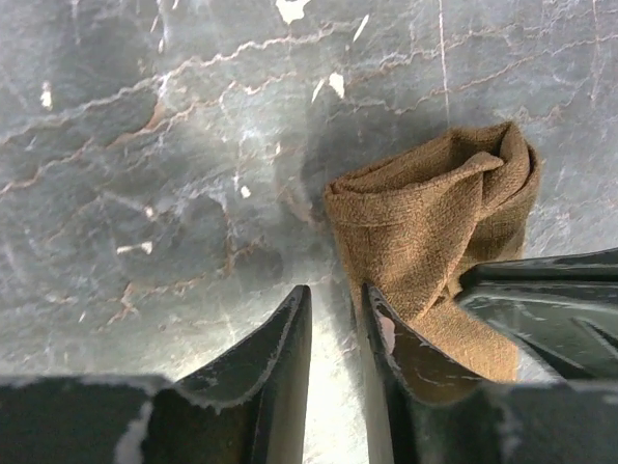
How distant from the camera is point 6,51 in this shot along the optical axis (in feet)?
0.315

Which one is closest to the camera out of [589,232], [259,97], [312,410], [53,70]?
[53,70]

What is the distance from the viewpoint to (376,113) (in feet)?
0.479

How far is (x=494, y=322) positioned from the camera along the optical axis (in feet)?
0.488

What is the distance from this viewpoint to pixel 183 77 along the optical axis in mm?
114

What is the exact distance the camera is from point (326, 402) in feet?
0.632

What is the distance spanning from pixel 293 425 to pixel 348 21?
0.356 feet

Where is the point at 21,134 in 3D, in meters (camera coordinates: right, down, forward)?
(-0.063, -0.021, 0.103)

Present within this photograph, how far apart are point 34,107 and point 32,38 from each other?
1.4 centimetres

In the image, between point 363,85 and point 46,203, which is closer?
point 46,203

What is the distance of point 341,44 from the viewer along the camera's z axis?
131 mm

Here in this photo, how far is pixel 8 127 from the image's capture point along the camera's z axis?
0.101 metres

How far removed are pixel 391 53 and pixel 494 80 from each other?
5.2cm

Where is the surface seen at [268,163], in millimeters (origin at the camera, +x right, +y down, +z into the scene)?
(-12, -20, 134)

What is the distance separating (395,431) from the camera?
62 millimetres

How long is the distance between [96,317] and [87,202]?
3.3 centimetres

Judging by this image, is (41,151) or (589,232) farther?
(589,232)

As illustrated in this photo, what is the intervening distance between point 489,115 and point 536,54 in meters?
0.031

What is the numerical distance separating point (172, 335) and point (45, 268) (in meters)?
0.042

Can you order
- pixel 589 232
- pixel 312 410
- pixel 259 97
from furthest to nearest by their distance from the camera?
pixel 589 232 > pixel 312 410 > pixel 259 97

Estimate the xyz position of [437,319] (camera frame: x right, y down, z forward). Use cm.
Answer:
(5.4, 3.6, 18.3)

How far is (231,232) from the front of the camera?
0.451 feet
